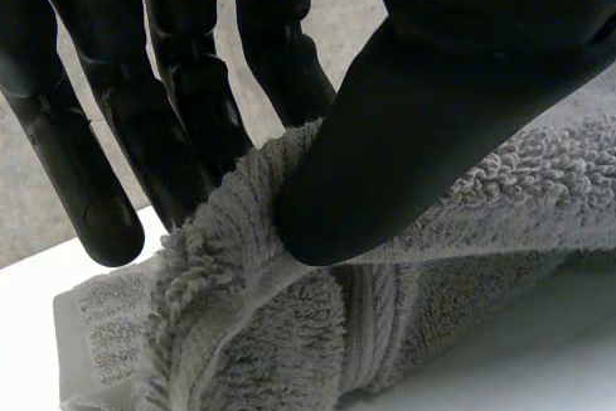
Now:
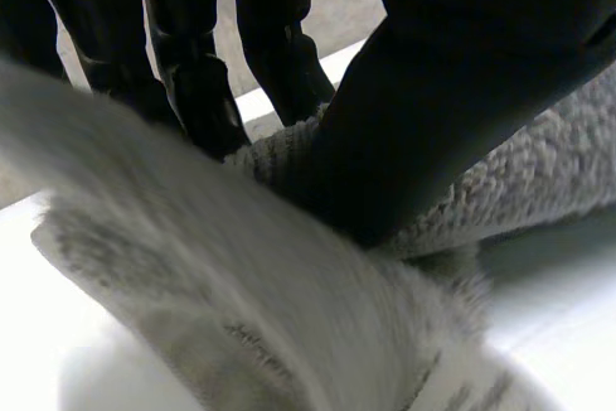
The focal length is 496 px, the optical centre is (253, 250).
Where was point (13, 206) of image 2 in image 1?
[45, 252]
